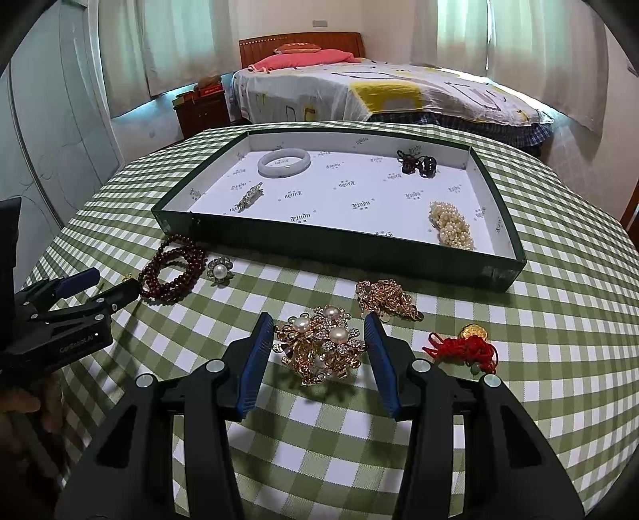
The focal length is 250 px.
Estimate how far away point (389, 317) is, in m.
0.151
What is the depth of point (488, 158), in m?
0.293
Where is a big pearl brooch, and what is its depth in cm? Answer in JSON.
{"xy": [320, 343], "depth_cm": 11.7}
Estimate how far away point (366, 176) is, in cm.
27.0
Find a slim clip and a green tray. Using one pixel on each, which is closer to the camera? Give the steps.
Slim clip: at (249, 197), depth ≈ 24.7 cm
Green tray: at (359, 256), depth ≈ 17.0 cm
Comparison: 17.0 < 24.7
Closer: green tray
